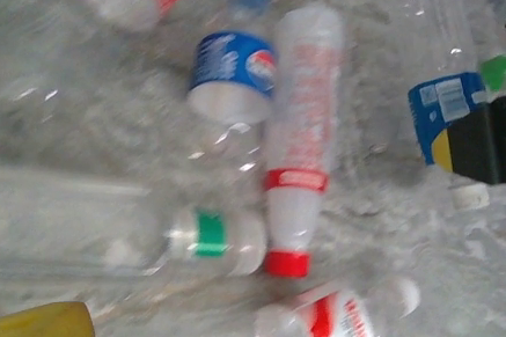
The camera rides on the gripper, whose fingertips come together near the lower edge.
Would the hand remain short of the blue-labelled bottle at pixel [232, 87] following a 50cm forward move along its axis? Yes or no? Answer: No
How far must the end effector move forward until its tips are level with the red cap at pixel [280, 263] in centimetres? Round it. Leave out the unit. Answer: 18
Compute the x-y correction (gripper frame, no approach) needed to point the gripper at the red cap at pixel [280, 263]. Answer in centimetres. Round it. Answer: left: 2, down: 13
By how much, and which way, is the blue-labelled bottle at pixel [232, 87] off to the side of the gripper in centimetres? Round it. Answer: left: 5
